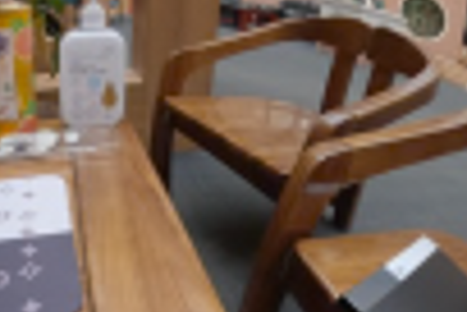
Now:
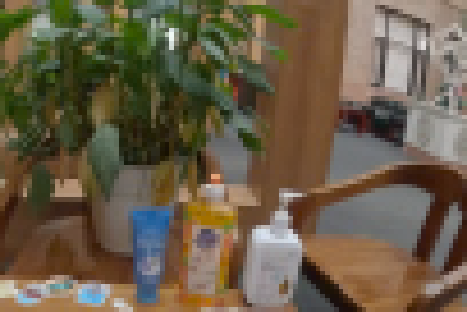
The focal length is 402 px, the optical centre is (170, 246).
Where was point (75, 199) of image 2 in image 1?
out of view
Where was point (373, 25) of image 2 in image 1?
out of view
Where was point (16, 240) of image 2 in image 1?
out of view
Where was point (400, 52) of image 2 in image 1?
out of view
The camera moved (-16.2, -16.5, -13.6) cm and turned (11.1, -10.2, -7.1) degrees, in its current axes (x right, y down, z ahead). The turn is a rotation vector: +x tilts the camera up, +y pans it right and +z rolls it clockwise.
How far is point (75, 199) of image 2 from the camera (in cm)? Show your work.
Match in image 1: out of view, so can't triangulate
Estimated depth ≈ 168.6 cm
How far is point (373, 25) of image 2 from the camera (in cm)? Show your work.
Match in image 1: out of view, so can't triangulate
Estimated depth ≈ 554.4 cm
